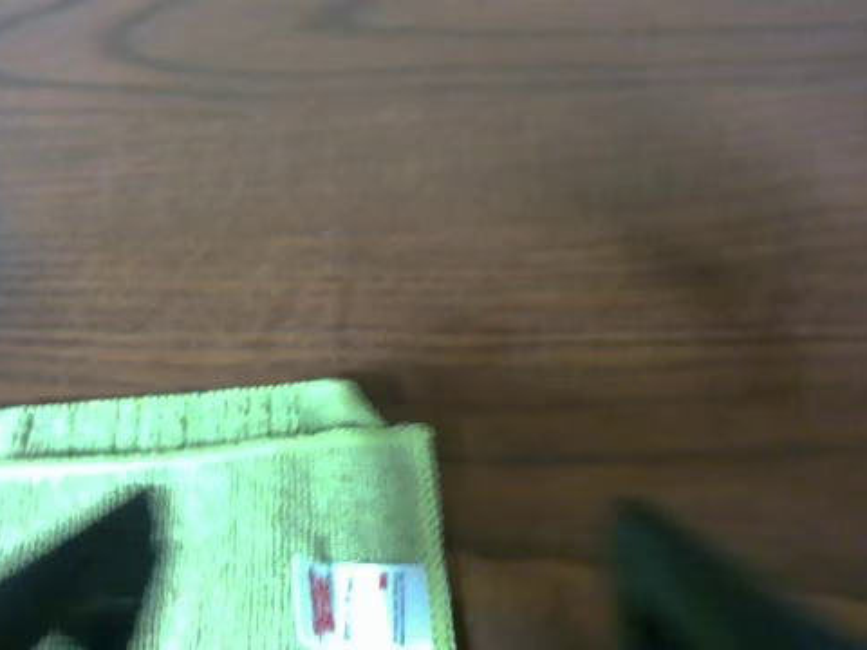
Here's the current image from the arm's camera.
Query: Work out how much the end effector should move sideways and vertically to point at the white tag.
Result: 0.3 centimetres left and 6.6 centimetres down
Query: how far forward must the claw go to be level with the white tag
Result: 4.1 centimetres
